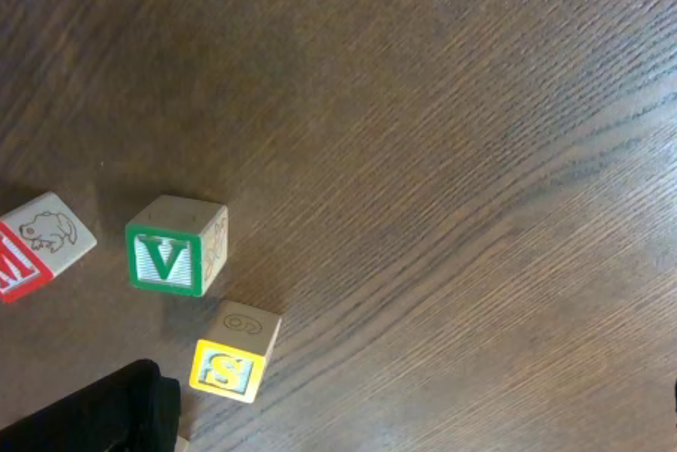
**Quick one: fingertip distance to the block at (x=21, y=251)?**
18.2 cm

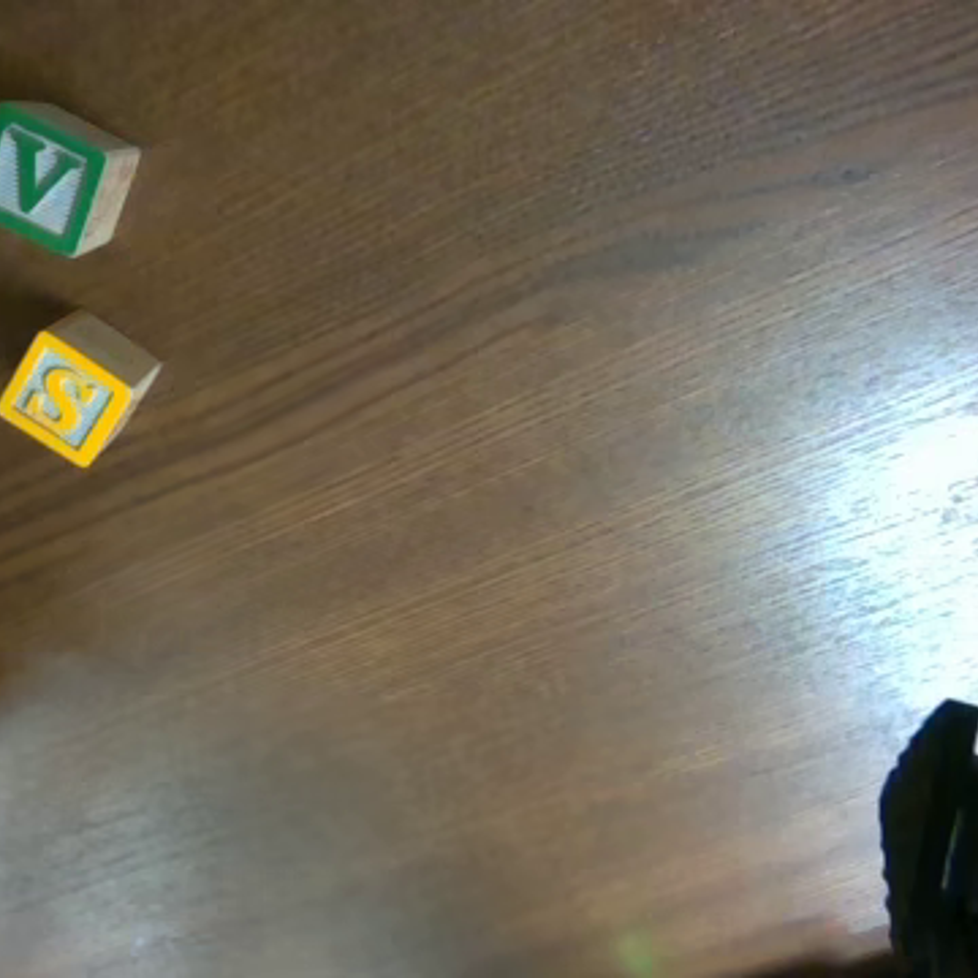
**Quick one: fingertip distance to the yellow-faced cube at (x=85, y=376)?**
18.7 cm

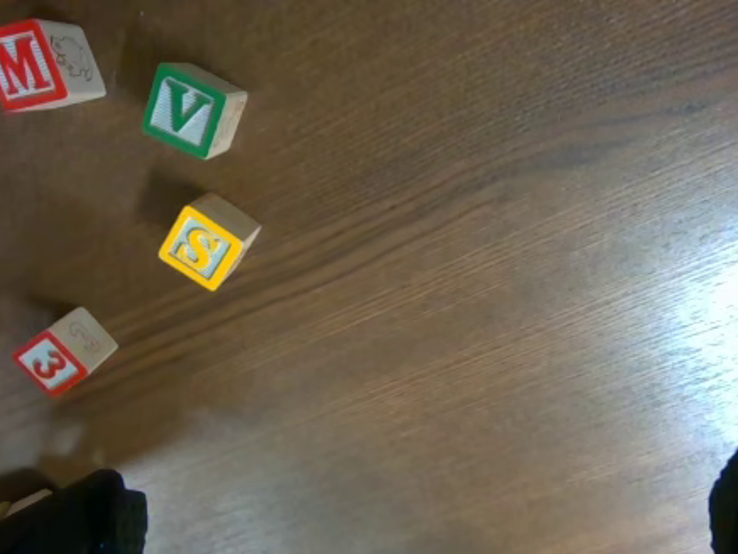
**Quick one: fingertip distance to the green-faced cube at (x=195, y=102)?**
19.5 cm

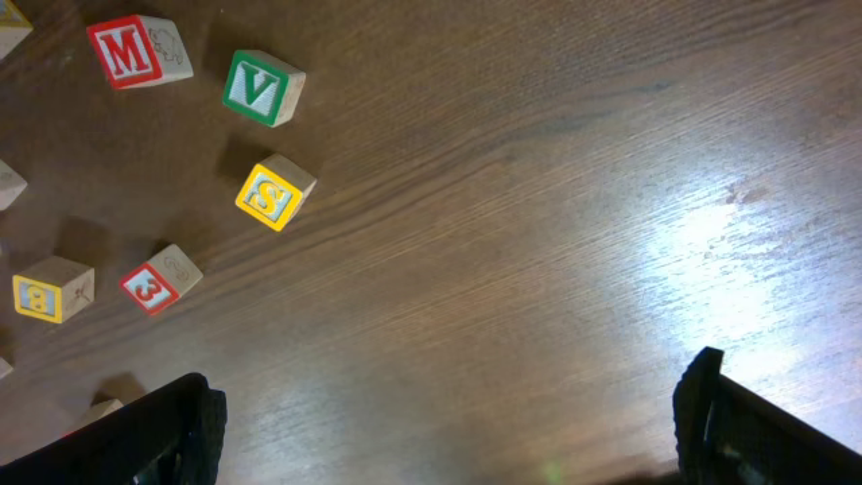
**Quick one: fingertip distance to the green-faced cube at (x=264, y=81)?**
19.5 cm

